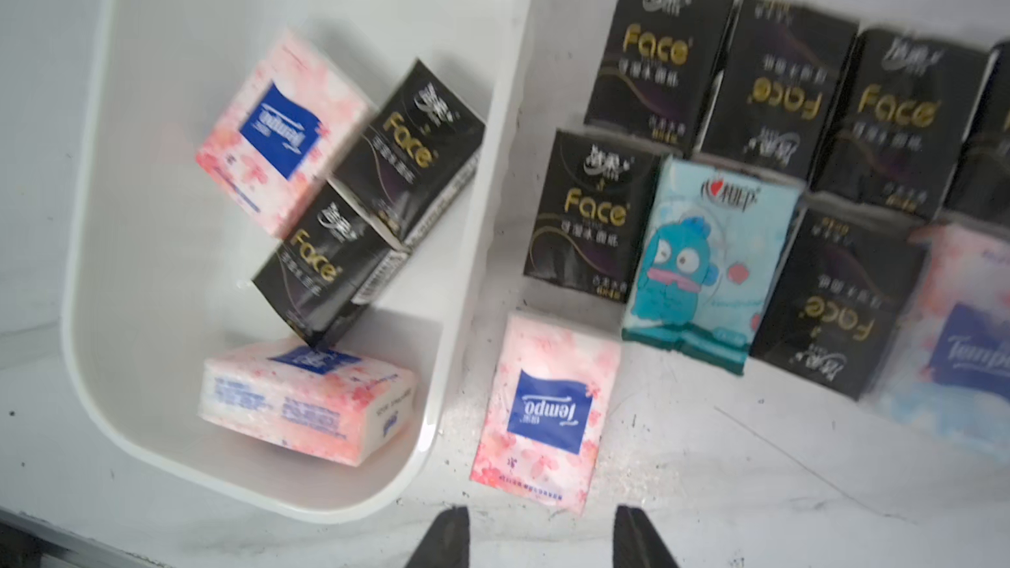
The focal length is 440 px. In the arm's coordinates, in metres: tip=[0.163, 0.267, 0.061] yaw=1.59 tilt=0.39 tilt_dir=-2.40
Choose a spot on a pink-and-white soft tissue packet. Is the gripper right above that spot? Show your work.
Pink-and-white soft tissue packet: at (555, 366)
Spot straight below the gripper: (581, 434)
Error right in the picture ≈ -0.011 m
Error up in the picture ≈ 0.017 m
Picture right, in the arm's axes = (cos(yaw), sin(yaw)) = (cos(1.59), sin(1.59)) = (-0.019, 1.000)
Picture up, in the arm's axes = (-sin(yaw), cos(yaw)) = (-1.000, -0.019)
Move = error right × picture right + error up × picture up = -0.011 × (-0.019, 1.000) + 0.017 × (-1.000, -0.019) = (-0.017, -0.011) m
Goal = tip + move = (0.163, 0.267) + (-0.017, -0.011) = (0.146, 0.256) m
Distance to move = √((-0.017)² + (-0.011)²) = 0.02025 m
Lined up (within 0.02 m)? 0.02025 ≥ 0.02, so no
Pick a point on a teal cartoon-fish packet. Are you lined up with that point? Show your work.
Teal cartoon-fish packet: at (720, 220)
Spot straight below the gripper: (581, 434)
Error right in the picture ≈ 0.038 m
Error up in the picture ≈ 0.061 m
Picture right, in the arm's axes = (cos(yaw), sin(yaw)) = (cos(1.59), sin(1.59)) = (-0.019, 1.000)
Picture up, in the arm's axes = (-sin(yaw), cos(yaw)) = (-1.000, -0.019)
Move = error right × picture right + error up × picture up = 0.038 × (-0.019, 1.000) + 0.061 × (-1.000, -0.019) = (-0.062, 0.037) m
Goal = tip + move = (0.163, 0.267) + (-0.062, 0.037) = (0.101, 0.304) m
Distance to move = √((-0.062)² + 0.037²) = 0.072 m
Lined up (within 0.02 m)? 0.072 ≥ 0.02, so no
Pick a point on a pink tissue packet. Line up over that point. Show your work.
Pink tissue packet: at (278, 141)
Spot straight below the gripper: (581, 434)
Error right in the picture ≈ -0.120 m
Error up in the picture ≈ 0.086 m
Picture right, in the arm's axes = (cos(yaw), sin(yaw)) = (cos(1.59), sin(1.59)) = (-0.019, 1.000)
Picture up, in the arm's axes = (-sin(yaw), cos(yaw)) = (-1.000, -0.019)
Move = error right × picture right + error up × picture up = -0.120 × (-0.019, 1.000) + 0.086 × (-1.000, -0.019) = (-0.084, -0.122) m
Goal = tip + move = (0.163, 0.267) + (-0.084, -0.122) = (0.079, 0.145) m
Distance to move = √((-0.084)² + (-0.122)²) = 0.148 m
Lined up to begin with (within 0.02 m)? 0.148 ≥ 0.02, so no
